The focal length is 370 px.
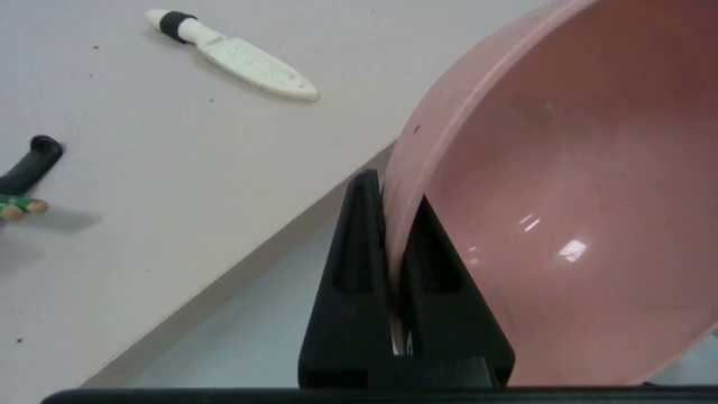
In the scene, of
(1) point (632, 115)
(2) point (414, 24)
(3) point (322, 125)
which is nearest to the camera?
(1) point (632, 115)

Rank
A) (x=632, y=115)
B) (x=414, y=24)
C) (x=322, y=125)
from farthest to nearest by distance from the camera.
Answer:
(x=414, y=24)
(x=322, y=125)
(x=632, y=115)

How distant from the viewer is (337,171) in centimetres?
19.3

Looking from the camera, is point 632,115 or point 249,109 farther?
point 249,109

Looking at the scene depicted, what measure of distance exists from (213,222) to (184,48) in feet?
0.641

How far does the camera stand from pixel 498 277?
16.7 cm

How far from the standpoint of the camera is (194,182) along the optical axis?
0.197 m

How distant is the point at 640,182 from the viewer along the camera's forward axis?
15.6 centimetres

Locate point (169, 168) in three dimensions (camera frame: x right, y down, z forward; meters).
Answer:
(-0.108, -0.023, 0.206)

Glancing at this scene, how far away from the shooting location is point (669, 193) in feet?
0.498

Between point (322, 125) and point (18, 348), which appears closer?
point (18, 348)

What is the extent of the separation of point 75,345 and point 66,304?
0.022 meters

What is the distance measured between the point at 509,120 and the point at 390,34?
0.181 metres

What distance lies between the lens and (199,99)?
0.249 m

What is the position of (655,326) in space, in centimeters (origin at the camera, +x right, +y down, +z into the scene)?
(12.4, 4.9, 15.4)

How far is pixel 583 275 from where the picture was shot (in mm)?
166

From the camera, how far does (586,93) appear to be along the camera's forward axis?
0.139m

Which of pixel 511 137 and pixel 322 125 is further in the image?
pixel 322 125

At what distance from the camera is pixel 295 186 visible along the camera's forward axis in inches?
7.42

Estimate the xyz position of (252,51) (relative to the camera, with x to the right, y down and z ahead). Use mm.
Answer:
(-79, -115, 266)

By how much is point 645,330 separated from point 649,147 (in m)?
0.077

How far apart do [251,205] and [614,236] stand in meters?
0.170

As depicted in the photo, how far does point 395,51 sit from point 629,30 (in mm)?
174
